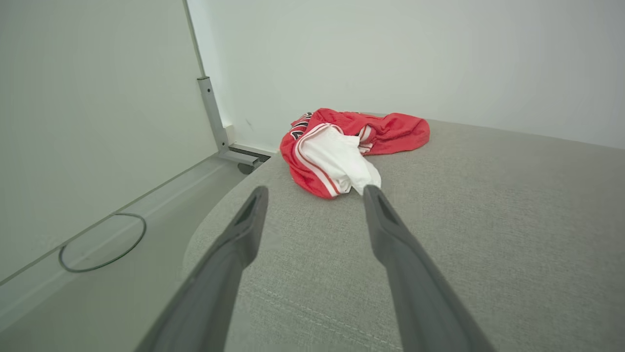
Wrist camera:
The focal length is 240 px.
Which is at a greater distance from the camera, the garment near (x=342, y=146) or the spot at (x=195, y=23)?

The spot at (x=195, y=23)

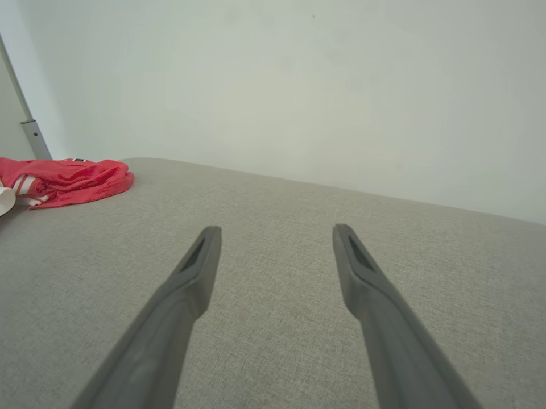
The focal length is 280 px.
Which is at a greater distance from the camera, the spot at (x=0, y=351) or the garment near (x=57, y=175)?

The garment near (x=57, y=175)

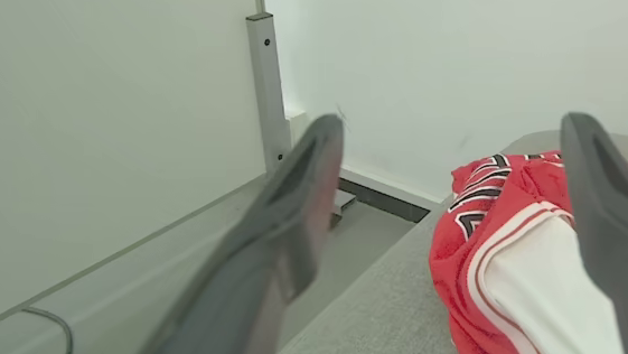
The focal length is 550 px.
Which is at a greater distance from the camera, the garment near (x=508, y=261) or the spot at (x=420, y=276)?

The spot at (x=420, y=276)

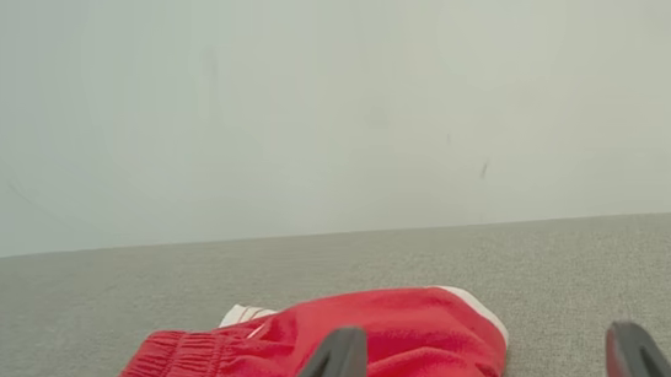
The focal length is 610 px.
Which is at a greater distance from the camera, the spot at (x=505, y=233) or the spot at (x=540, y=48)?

The spot at (x=540, y=48)

